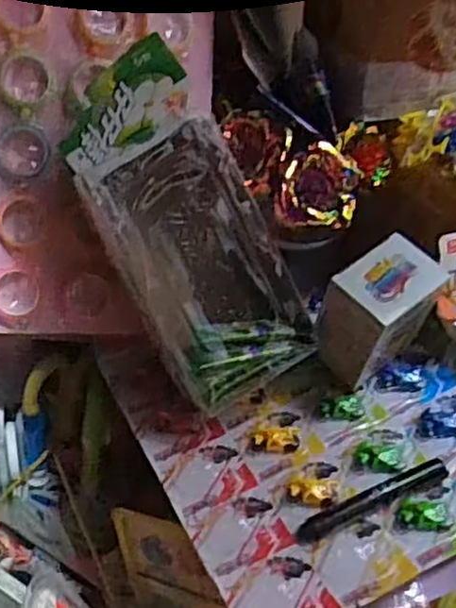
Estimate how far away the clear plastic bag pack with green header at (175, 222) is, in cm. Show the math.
Opposite edges: (103, 71), (263, 384)
Physical span parallel to the image plane ≈ 30.4 cm
Span in the image = √((263 - 103)² + (384 - 71)²) = 352 px
Focal length ≈ 700 px
Depth = focal length × physical span / span in the image = 700 × 30.4 / 352 = 60.5 cm
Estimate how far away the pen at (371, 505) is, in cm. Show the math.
Opposite edges: (295, 536), (445, 466)
Physical span parallel to the image plane ≈ 13.5 cm
Span in the image = √((445 - 295)² + (536 - 466)²) = 166 px
Depth = focal length × physical span / span in the image = 700 × 13.5 / 166 = 56.9 cm
